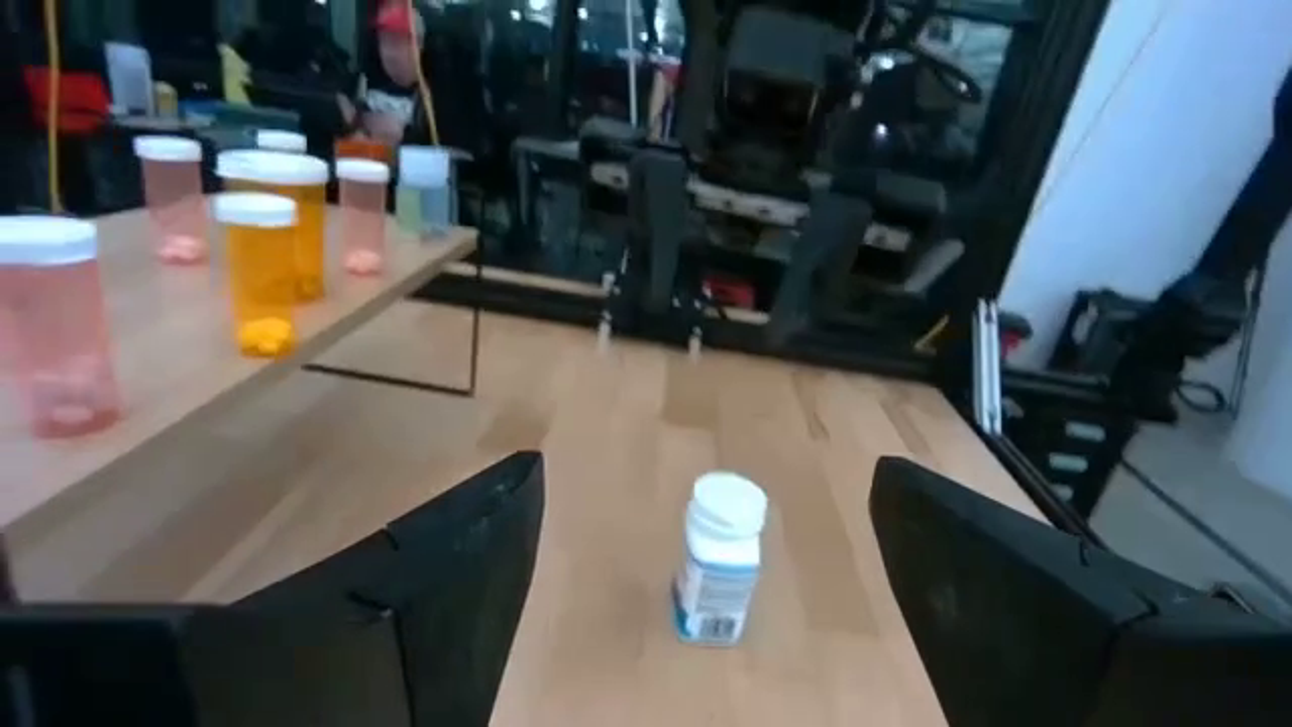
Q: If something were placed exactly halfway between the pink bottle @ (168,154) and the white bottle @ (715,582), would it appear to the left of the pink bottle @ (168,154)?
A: no
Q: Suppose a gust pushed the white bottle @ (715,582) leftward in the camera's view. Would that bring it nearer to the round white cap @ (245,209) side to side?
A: yes
